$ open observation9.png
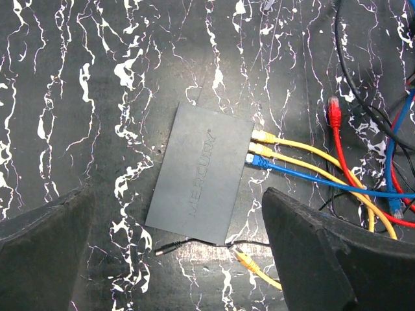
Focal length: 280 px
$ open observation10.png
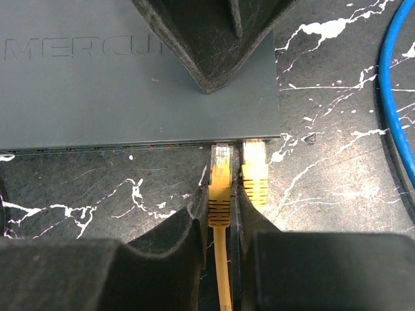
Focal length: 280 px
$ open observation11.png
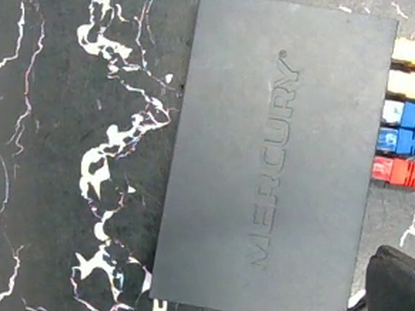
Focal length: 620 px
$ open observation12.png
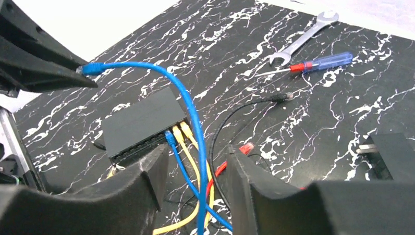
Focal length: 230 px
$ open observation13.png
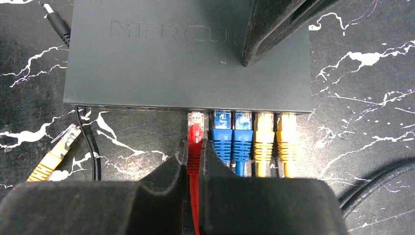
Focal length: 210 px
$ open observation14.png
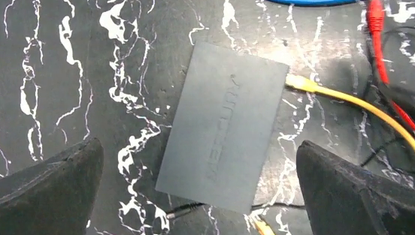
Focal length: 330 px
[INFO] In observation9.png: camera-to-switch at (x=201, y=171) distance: 0.345 meters
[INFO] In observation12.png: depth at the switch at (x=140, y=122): 0.434 meters
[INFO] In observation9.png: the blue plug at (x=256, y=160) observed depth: 0.366 meters
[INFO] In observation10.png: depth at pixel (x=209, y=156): 0.159 meters
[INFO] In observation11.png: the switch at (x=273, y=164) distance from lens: 0.309 meters
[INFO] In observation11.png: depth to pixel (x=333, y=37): 0.310 meters
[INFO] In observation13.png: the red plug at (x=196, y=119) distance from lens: 0.148 meters
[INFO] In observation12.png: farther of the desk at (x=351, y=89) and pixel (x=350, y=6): pixel (x=350, y=6)
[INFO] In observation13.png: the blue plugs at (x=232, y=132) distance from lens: 0.145 meters
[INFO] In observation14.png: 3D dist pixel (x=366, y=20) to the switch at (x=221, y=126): 0.199 meters
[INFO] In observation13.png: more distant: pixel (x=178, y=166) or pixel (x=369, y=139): pixel (x=369, y=139)
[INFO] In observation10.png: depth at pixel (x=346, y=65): 0.160 meters
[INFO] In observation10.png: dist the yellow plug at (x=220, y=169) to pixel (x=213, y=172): 0.004 meters
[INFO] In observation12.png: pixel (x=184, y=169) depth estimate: 0.360 meters
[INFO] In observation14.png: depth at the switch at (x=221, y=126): 0.328 meters
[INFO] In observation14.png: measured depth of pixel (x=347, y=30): 0.352 meters
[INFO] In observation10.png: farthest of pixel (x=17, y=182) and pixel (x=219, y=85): pixel (x=17, y=182)
